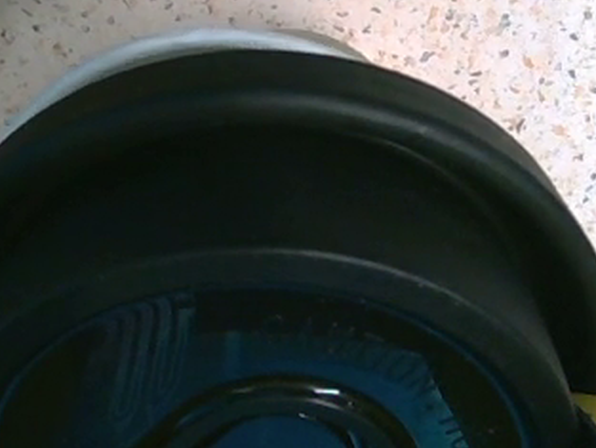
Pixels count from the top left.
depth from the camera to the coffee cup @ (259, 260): 2.6 inches
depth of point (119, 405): 3.1 inches
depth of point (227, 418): 3.1 inches
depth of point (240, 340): 3.0 inches
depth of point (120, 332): 2.9 inches
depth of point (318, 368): 3.1 inches
